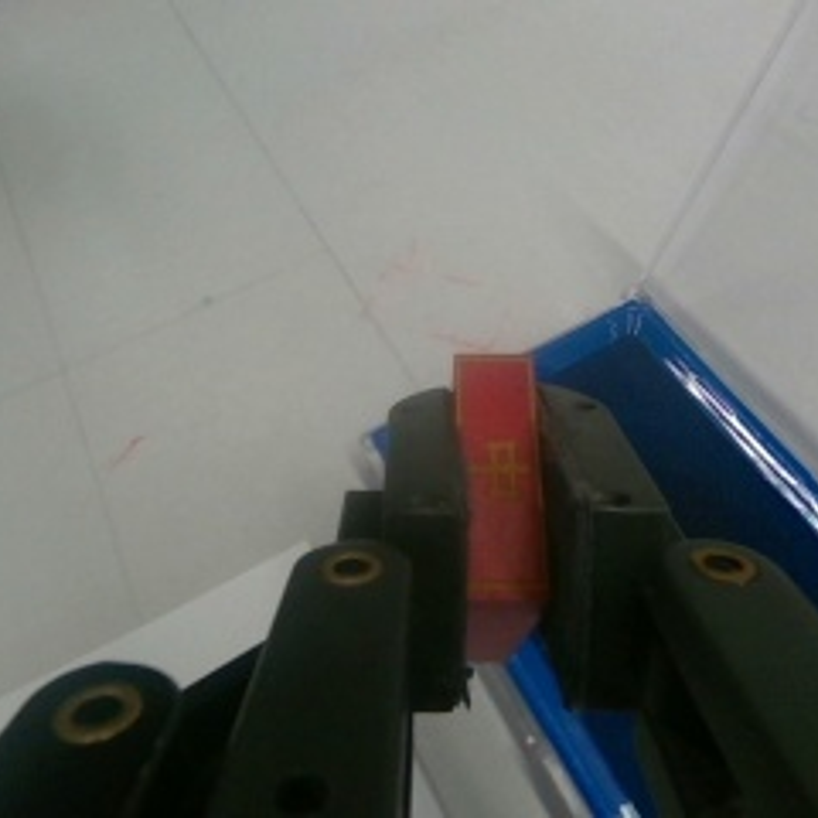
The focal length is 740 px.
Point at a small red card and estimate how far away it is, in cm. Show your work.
Pixel: (492, 380)
Opposite edges: (494, 357), (509, 653)
Size in the image = sqrt((509 - 494)^2 + (653 - 357)^2) = 296 px
Actual size: about 4.1 cm
Depth = focal length * actual size / size in the image = 740 * 4.1 / 296 = 10.2 cm
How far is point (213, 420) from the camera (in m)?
0.213
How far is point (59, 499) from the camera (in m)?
0.205
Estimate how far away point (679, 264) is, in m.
0.226
